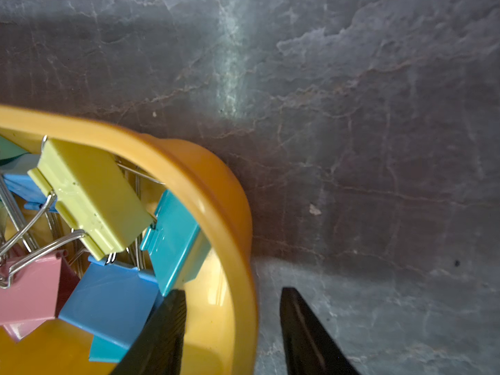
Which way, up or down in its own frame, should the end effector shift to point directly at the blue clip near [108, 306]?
down
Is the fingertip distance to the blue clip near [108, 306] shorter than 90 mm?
yes
